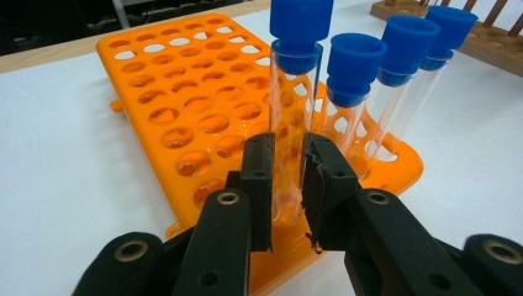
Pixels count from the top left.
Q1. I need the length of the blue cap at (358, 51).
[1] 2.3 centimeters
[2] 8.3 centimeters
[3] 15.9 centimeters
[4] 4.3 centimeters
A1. 1

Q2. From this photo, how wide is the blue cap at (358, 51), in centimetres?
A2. 1.5 centimeters.

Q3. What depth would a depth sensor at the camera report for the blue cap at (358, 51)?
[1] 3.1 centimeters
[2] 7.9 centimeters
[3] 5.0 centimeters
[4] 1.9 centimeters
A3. 2

